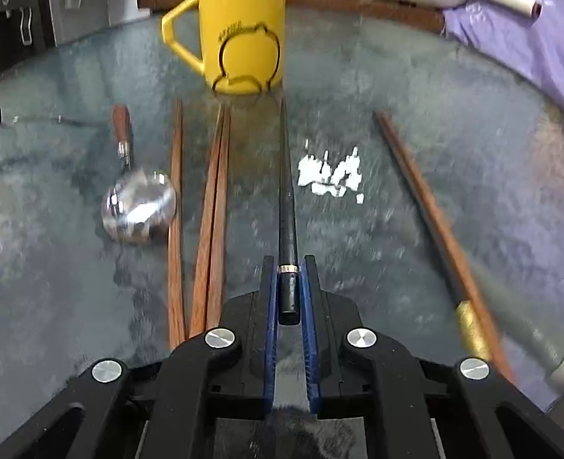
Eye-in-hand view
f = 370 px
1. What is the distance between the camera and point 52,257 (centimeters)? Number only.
18.5
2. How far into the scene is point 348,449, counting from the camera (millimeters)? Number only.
124
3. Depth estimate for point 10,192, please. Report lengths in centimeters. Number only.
22.4
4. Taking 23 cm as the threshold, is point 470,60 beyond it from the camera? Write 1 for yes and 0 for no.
1
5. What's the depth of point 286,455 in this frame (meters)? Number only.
0.123
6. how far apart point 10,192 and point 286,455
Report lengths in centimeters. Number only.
25.5
